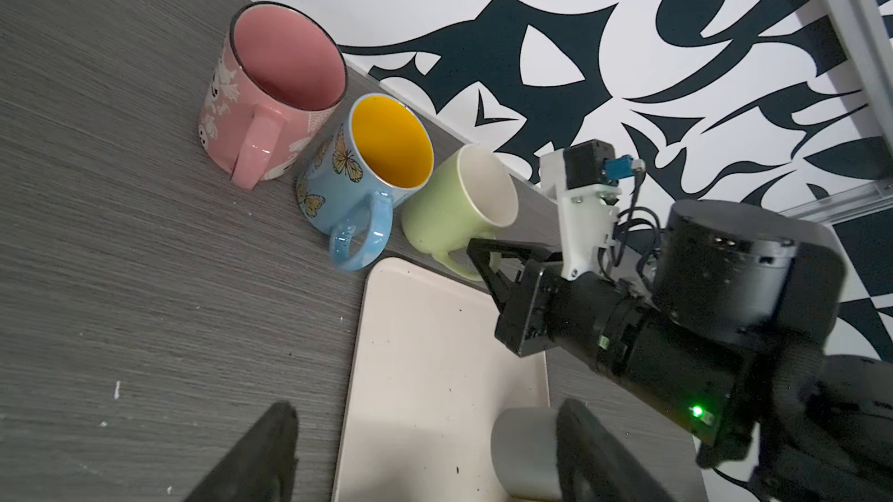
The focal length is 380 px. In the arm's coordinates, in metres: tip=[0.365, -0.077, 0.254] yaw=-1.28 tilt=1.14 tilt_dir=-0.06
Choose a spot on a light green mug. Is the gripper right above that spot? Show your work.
Light green mug: at (467, 201)
Going straight down, the gripper lands at: (205, 450)
Gap right in the picture ≈ 0.143 m
Gap up in the picture ≈ 0.178 m
Picture right, in the arm's axes = (cos(yaw), sin(yaw)) = (cos(-1.28), sin(-1.28)) = (0.287, -0.958)
Picture up, in the arm's axes = (-sin(yaw), cos(yaw)) = (0.958, 0.287)
Move = gap right * picture right + gap up * picture up = 0.143 * (0.287, -0.958) + 0.178 * (0.958, 0.287) = (0.212, -0.086) m
Goal = tip + move = (0.365, -0.077) + (0.212, -0.086) = (0.577, -0.163) m
Length of the move = sqrt(0.212^2 + (-0.086)^2) = 0.229 m
Lined up (within 0.02 m)? 0.229 >= 0.02, so no
